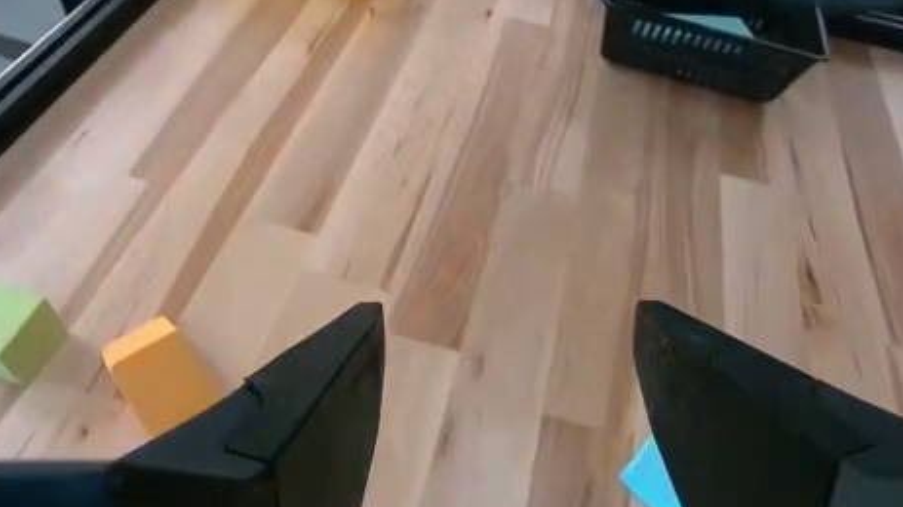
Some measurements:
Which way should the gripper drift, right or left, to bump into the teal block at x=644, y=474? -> right
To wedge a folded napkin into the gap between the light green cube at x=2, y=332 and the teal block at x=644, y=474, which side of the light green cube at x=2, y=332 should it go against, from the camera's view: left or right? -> right
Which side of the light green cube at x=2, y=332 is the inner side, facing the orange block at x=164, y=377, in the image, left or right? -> right
